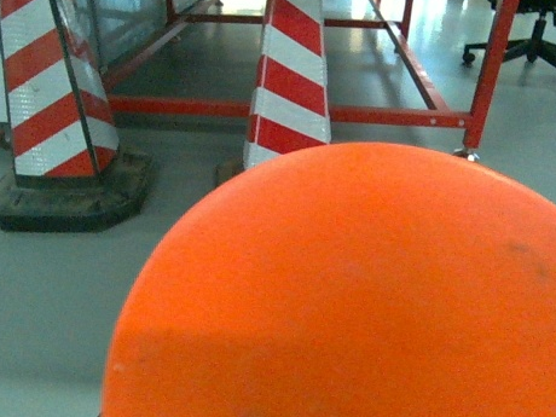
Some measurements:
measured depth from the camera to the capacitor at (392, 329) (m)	0.071
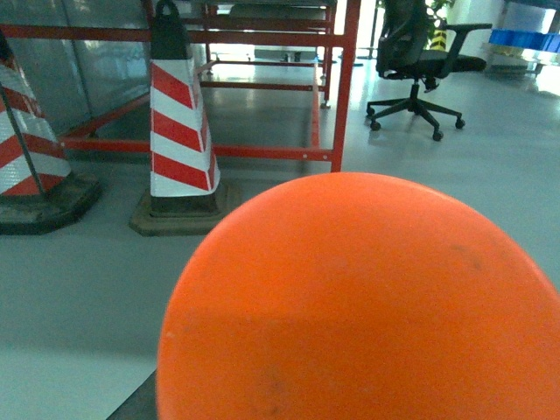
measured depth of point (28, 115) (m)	1.108
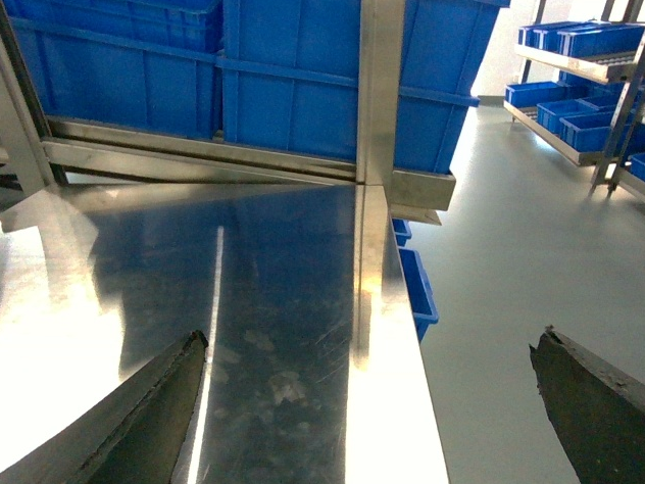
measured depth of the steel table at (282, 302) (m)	0.453
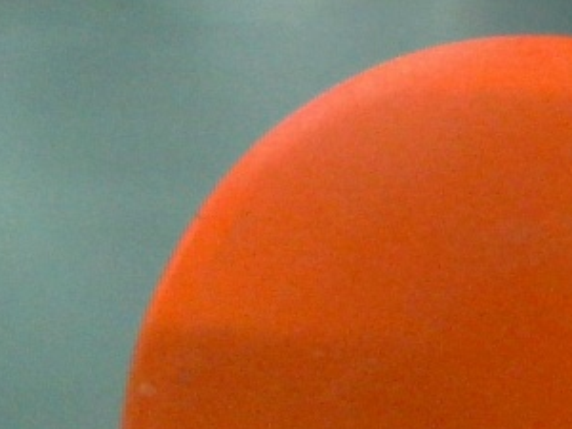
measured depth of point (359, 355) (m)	0.069
